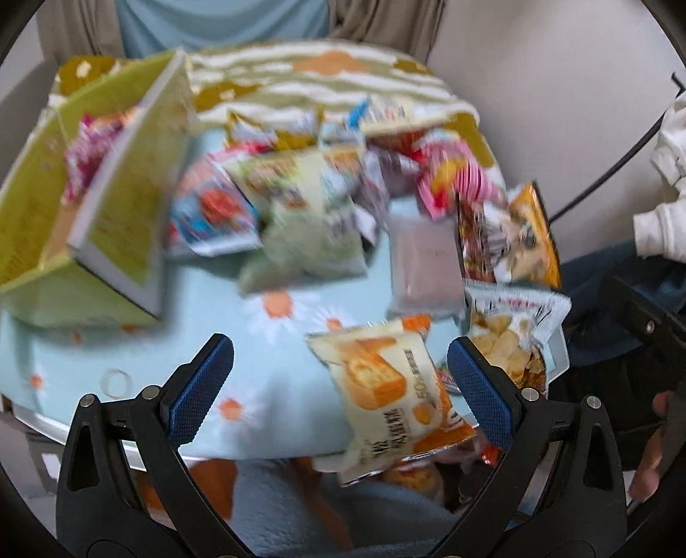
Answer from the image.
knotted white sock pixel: not found
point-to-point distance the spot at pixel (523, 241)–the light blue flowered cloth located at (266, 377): 0.255 metres
